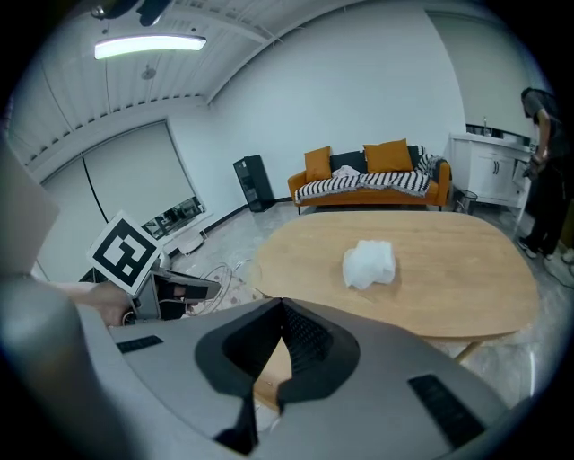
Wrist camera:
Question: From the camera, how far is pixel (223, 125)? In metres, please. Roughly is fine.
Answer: 2.3

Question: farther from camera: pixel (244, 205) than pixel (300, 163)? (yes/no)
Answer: Yes

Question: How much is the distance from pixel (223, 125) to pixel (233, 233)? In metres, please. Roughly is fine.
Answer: 2.3

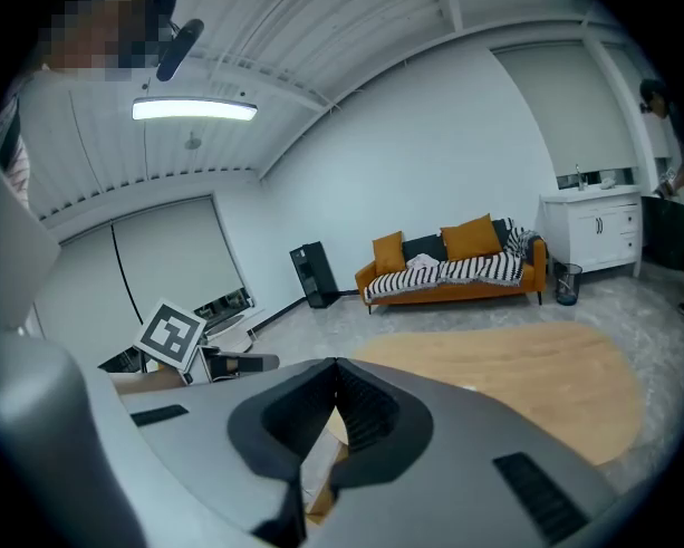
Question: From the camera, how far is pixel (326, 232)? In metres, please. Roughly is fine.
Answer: 2.6

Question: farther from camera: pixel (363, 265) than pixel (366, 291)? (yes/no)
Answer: Yes

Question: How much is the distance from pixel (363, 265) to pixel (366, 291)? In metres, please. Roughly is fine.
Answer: 0.8

